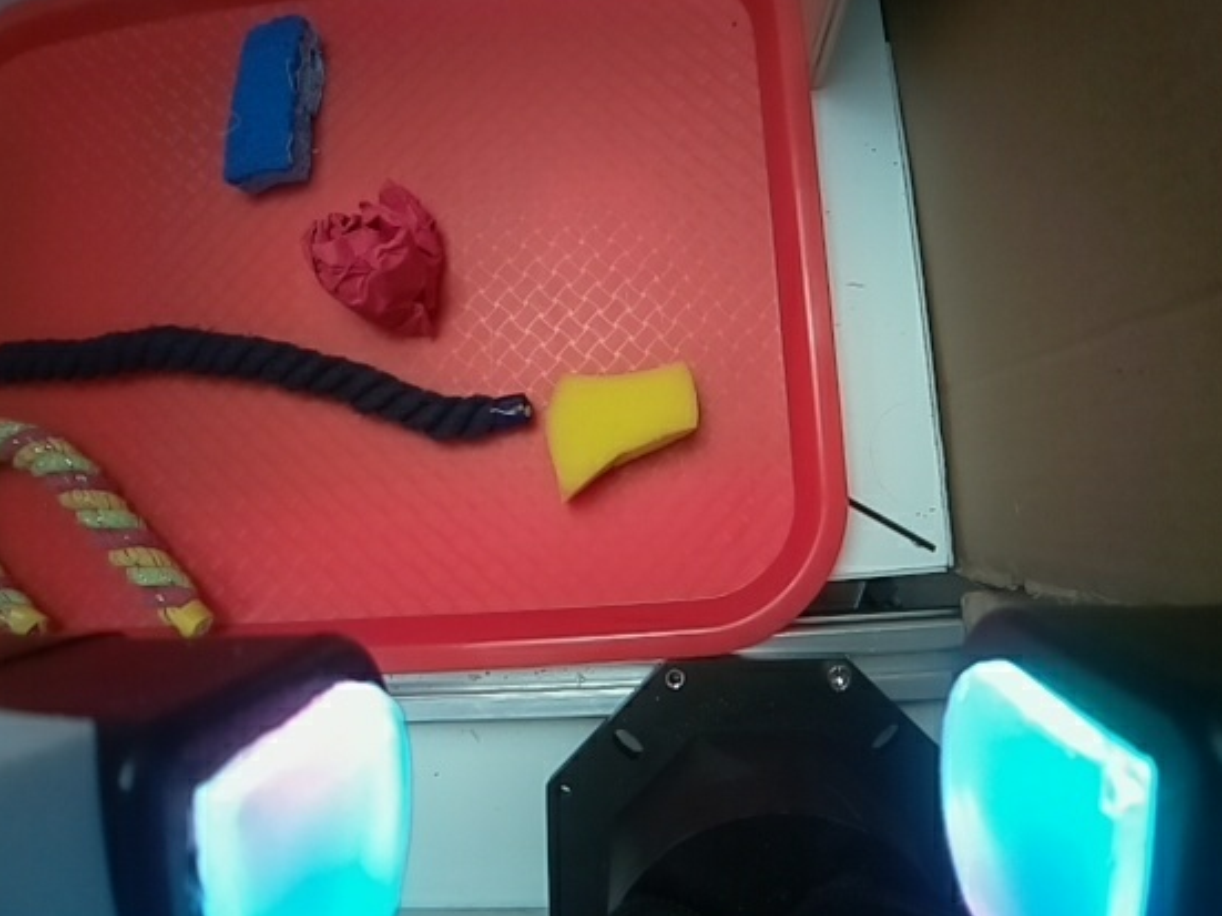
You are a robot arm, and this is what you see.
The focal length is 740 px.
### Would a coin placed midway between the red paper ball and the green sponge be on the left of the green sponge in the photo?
Yes

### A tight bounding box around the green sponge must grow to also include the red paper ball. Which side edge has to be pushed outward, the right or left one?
Left

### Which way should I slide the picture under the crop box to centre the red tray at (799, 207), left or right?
Left

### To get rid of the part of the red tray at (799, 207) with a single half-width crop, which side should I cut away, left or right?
Right

